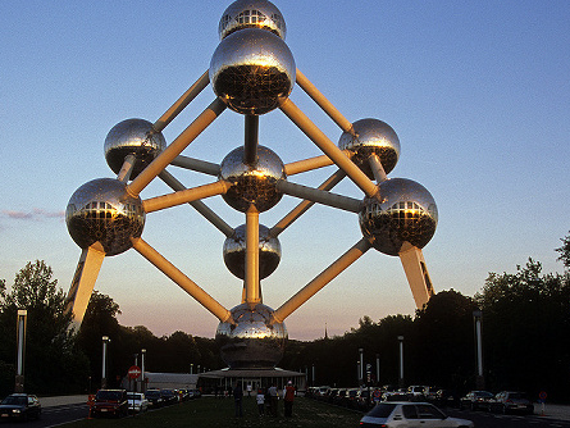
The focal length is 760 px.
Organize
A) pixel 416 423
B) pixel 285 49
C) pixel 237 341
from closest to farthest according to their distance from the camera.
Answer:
1. pixel 416 423
2. pixel 285 49
3. pixel 237 341

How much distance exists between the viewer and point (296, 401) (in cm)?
5189

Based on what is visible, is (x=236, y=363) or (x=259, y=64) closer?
(x=259, y=64)

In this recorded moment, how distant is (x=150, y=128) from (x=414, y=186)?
661 inches

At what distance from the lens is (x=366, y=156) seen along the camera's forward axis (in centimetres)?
4783

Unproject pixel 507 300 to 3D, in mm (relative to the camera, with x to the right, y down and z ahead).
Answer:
(21327, 8294, 73095)

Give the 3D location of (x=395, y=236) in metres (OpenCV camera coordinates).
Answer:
(6.01, 1.23, 41.59)

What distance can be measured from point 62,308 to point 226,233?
27.1 meters

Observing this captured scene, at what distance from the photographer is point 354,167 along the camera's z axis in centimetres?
4095

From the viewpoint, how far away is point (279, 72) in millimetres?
35635

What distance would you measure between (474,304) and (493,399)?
31143mm

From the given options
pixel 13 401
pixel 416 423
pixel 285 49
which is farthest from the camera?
pixel 285 49

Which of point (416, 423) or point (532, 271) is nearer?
point (416, 423)

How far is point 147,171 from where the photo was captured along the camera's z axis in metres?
40.5

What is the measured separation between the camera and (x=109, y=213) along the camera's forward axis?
4028 centimetres

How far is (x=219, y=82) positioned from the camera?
1418 inches

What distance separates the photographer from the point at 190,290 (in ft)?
143

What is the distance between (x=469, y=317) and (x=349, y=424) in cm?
4046

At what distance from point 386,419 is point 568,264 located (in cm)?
5084

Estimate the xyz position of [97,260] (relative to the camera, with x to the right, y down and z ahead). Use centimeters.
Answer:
(-1087, 271, 4349)

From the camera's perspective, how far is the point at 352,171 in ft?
134

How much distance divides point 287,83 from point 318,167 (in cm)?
1381
